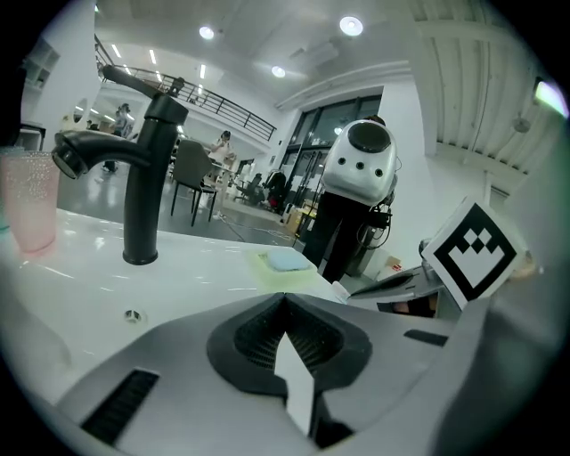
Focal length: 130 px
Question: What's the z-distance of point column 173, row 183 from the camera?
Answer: 2999 millimetres

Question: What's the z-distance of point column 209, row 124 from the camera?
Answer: 3924 millimetres

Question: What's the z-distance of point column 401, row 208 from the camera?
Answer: 1858 millimetres

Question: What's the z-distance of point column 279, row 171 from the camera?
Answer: 4397 millimetres

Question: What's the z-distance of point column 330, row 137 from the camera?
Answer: 3634 millimetres

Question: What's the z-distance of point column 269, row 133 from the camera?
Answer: 5494 millimetres

